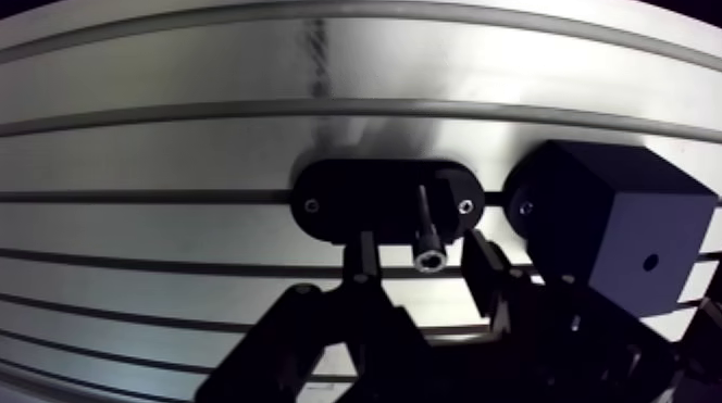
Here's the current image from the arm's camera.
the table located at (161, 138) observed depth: 21 cm
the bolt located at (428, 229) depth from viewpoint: 19 cm
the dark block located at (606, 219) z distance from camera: 16 cm
